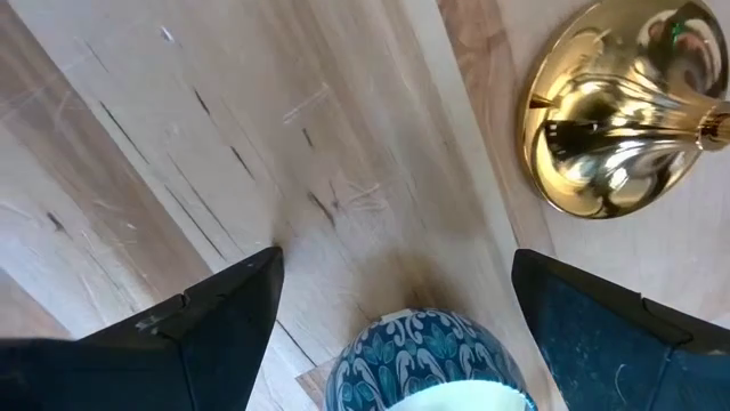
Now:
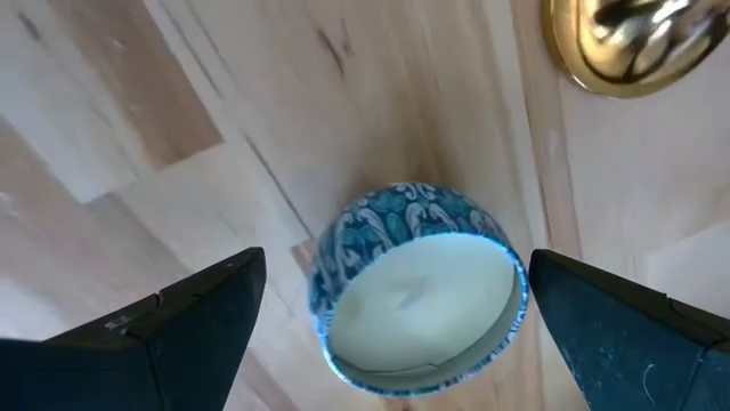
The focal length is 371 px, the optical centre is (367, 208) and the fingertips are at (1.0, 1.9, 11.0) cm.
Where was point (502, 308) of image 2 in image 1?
out of view
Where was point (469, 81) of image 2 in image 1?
[454, 217]
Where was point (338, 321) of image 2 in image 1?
out of view
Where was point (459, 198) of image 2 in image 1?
[447, 332]
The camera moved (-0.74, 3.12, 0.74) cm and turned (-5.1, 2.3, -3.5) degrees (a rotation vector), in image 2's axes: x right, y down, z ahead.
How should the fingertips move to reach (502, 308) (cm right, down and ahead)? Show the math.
Same point in image 1: out of view, so can't triangulate
Estimated depth ≈ 10.8 cm
Right of the camera = (x - centre x) * depth / focal length = (502 - 367) * 10.8 / 371 = 3.9 cm
Down from the camera = (y - centre y) * depth / focal length = (308 - 208) * 10.8 / 371 = 2.9 cm
Offset = (right, down, depth) - fingertips = (3.9, 2.9, 10.8) - (1.0, 1.9, 11.0) = (2.9, 1.0, -0.2) cm
Is that point where the fingertips would close? maybe
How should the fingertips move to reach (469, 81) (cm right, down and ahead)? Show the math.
Same point in image 1: (454, 217)
Lens distortion: small
Without the rotation = (454, 217) rotated by (5.1, -2.3, 3.5) degrees = (439, 189)
Parallax in y = 189 - 81 = 108 px
Pixels from centre = 189 - 208 = -19 px
Depth = (focal length * move down - pixels from centre * move ahead) / parallax = (371 * 3.12 - (-19) * 0.74) / 108 = (1157.52 - (-14.06)) / 108 = 1171.58 / 108 = 10.8 cm
Right of the camera = (x - centre x) * depth / focal length = (469 - 367) * 10.8 / 371 = 3.0 cm
Down from the camera = (y - centre y) * depth / focal length = (81 - 208) * 10.8 / 371 = -3.7 cm
Offset = (right, down, depth) - fingertips = (3.0, -3.7, 10.8) - (1.0, 1.9, 11.0) = (2.0, -5.6, -0.2) cm
Is that point where the fingertips would close? no
